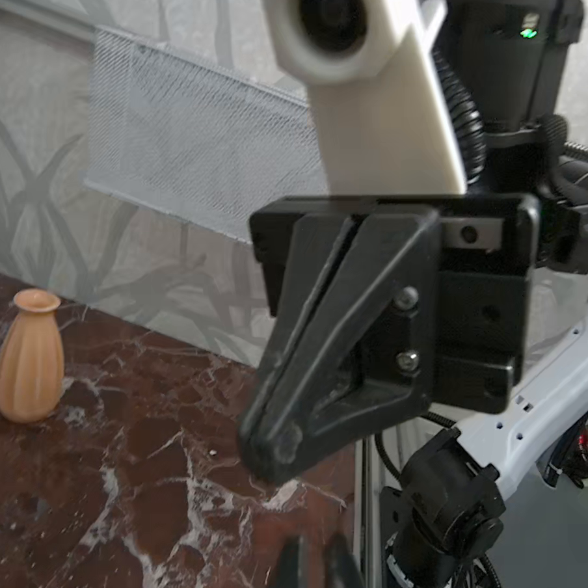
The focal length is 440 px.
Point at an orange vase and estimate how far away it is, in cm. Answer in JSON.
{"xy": [29, 360], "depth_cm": 43.2}
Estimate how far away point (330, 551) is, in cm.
8.4
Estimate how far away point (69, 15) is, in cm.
59.2
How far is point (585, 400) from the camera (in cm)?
39.3
